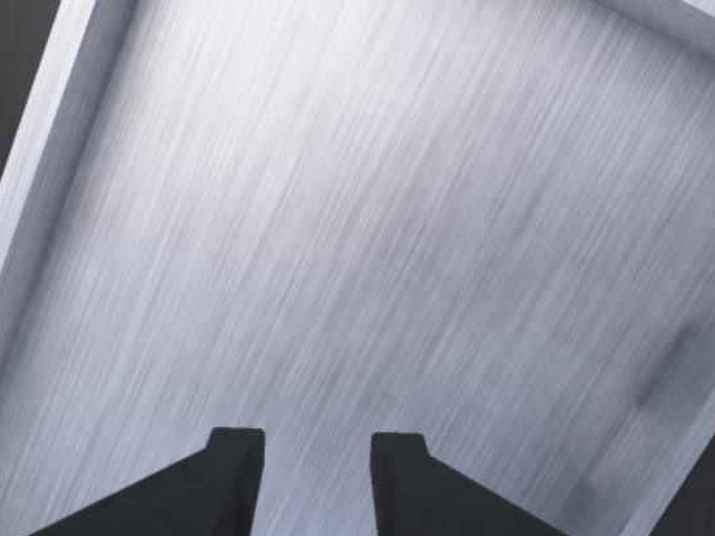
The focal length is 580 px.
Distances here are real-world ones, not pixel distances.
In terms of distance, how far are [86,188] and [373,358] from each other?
0.277ft

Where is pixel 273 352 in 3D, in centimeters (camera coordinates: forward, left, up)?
(15.1, 2.2, -2.2)

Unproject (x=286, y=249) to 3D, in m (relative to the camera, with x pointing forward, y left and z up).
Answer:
(0.146, 0.018, 0.005)

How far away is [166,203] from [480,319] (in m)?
0.085

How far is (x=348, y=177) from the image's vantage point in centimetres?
14.2

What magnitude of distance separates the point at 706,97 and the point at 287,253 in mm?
108

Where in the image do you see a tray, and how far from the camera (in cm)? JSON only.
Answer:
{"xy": [360, 242], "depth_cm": 14.6}

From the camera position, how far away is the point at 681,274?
14.9 centimetres

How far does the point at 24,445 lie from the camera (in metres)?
0.156

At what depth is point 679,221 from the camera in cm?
14.6

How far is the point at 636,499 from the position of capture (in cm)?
14.2

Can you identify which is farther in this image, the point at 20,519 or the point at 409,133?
the point at 20,519

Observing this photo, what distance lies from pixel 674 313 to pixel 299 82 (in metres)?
0.111

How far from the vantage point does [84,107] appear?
129 millimetres

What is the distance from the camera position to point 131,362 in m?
0.151

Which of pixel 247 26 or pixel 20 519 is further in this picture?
pixel 20 519

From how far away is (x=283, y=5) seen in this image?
5.25 inches
